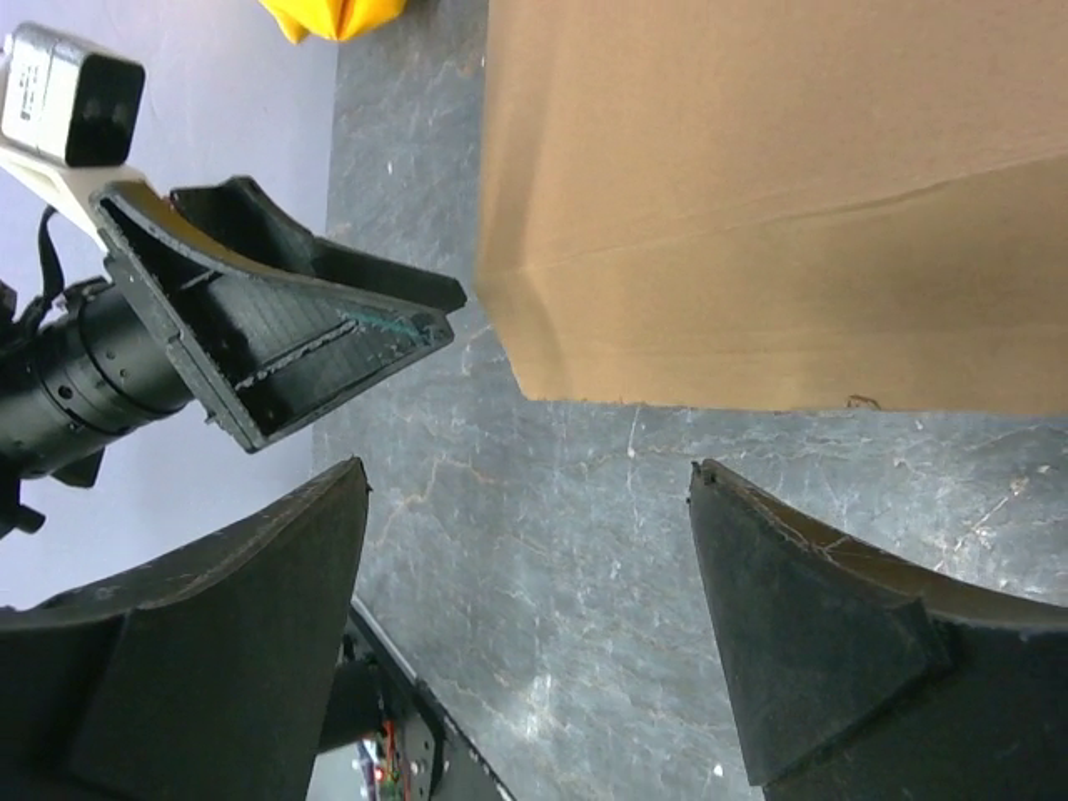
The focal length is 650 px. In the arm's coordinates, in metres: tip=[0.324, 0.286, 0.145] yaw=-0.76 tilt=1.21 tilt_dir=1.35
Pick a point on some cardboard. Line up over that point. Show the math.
Cardboard: at (758, 204)
Where the gripper would land: (833, 460)
Offset right in the image ≈ 0.023 m (measured parallel to the ground, though from here the point appears left of the landing spot)
Offset up in the image ≈ 0.069 m
Image right, in the arm's axes = (cos(yaw), sin(yaw)) = (cos(-0.76), sin(-0.76)) = (0.725, -0.689)
Image up, in the arm's axes = (-sin(yaw), cos(yaw)) = (0.689, 0.725)
Move = offset right * image right + offset up * image up = 0.023 * (0.725, -0.689) + 0.069 * (0.689, 0.725) = (0.064, 0.034) m
Target = tip + move = (0.324, 0.286) + (0.064, 0.034) = (0.388, 0.320) m
Distance to move = sqrt(0.064^2 + 0.034^2) = 0.072 m
Lined up before the move (within 0.02 m)? 0.072 >= 0.02, so no
